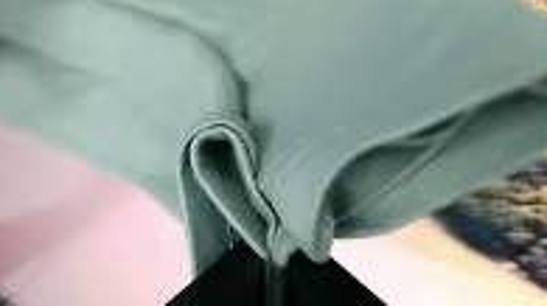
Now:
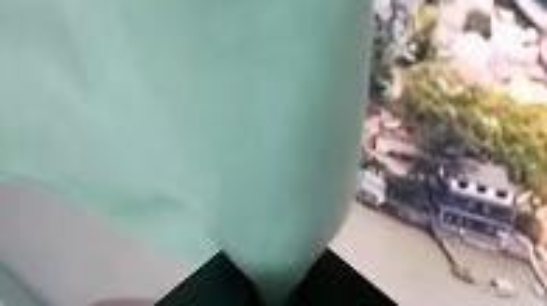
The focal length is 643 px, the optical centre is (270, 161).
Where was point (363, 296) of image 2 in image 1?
on the gripper
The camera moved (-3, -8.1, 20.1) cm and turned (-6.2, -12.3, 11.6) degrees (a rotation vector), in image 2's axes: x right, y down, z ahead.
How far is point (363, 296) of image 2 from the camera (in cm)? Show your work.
In image 1: it moves with the camera, so can't triangulate
Depth by eye ≈ 14.7 cm
